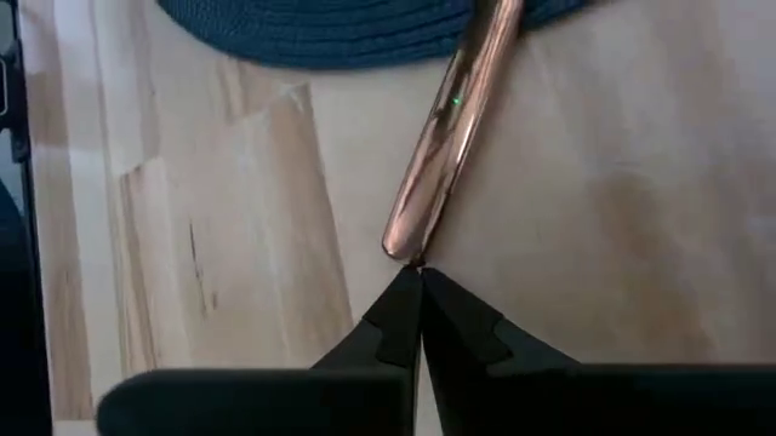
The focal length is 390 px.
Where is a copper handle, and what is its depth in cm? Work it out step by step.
Position in the image: (449, 133)
Opposite edges: (429, 117), (474, 135)
Apparent size = sqrt((474 - 429)^2 + (135 - 117)^2) = 48 px
Actual size: about 1.4 cm
Depth = focal length * actual size / apparent size = 390 * 1.4 / 48 = 11.4 cm
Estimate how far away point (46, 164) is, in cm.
24.5
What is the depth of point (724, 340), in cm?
7.9
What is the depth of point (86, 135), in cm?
22.0
